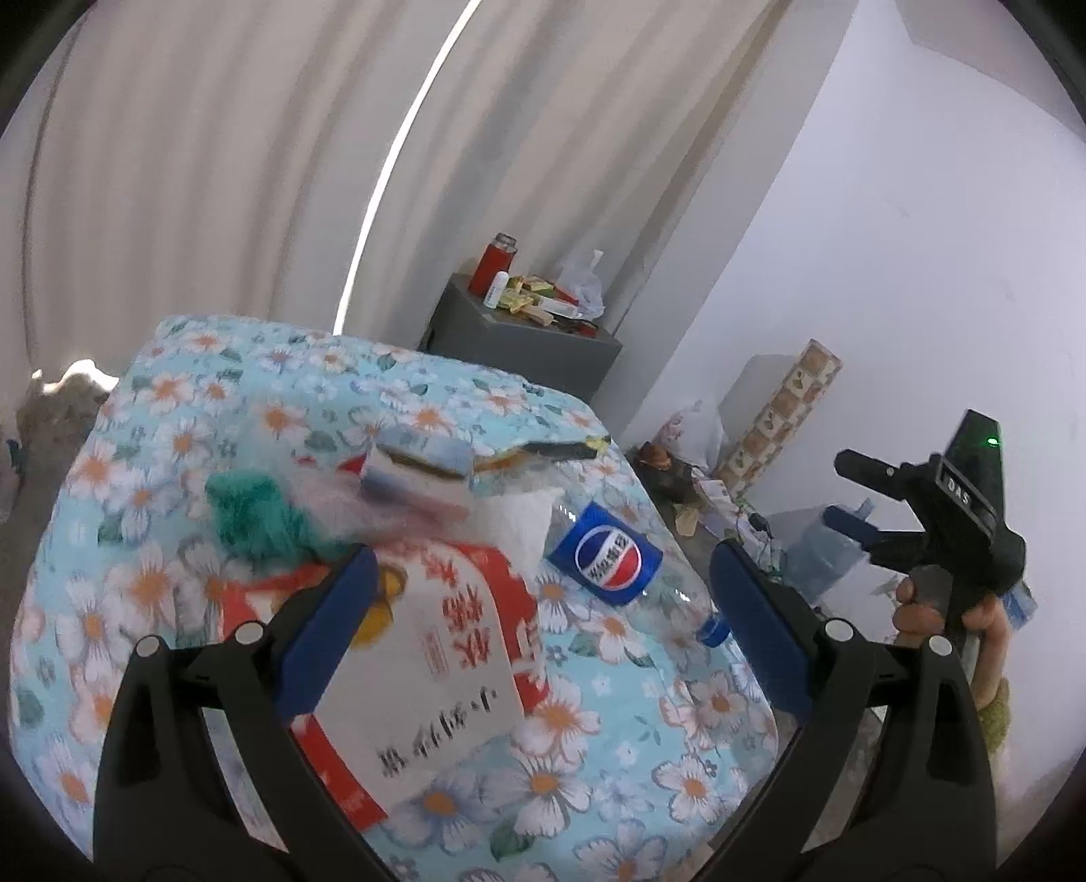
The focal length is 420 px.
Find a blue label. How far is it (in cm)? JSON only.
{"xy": [601, 552], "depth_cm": 31.4}
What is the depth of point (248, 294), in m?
0.86
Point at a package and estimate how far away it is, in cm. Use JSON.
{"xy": [446, 650], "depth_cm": 18.2}
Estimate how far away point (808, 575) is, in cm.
127.4
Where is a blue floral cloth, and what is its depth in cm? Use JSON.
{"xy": [650, 736], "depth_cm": 23.8}
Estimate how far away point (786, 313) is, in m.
1.57
